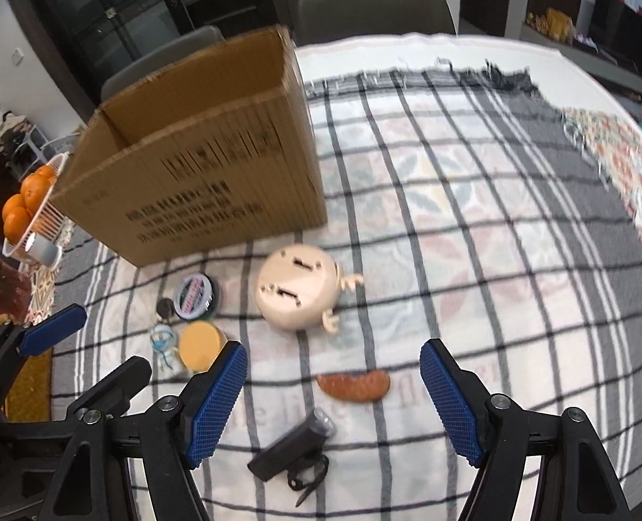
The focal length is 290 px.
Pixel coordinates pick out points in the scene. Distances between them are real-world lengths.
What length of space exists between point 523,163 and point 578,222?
0.096 meters

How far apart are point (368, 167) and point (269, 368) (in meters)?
0.223

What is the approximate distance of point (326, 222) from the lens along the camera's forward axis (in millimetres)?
268

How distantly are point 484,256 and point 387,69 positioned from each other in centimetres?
35.5

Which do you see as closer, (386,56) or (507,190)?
(507,190)

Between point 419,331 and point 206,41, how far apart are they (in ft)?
2.200

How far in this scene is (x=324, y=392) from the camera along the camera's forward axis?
198 millimetres

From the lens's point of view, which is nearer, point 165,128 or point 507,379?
point 507,379

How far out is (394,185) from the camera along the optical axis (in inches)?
11.01

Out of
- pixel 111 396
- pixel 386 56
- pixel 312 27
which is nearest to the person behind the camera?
pixel 111 396

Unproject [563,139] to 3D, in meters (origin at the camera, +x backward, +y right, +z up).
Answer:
(-0.274, 0.342, 0.178)

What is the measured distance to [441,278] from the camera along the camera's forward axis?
0.751 ft

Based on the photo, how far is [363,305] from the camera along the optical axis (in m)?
0.232

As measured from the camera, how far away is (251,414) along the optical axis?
0.680 feet

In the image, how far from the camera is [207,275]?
252 mm

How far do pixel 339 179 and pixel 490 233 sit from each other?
0.529 ft

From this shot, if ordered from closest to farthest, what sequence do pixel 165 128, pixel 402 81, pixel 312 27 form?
pixel 165 128, pixel 402 81, pixel 312 27

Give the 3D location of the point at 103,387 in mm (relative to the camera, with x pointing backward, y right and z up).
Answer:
(-93, -99, -56)

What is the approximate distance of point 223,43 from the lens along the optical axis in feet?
0.686

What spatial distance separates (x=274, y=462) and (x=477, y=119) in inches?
16.96

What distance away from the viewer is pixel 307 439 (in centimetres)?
16.9

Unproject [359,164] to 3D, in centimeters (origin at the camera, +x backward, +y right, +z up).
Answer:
(-30.0, 4.1, 10.4)

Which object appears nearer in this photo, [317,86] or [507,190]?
[507,190]
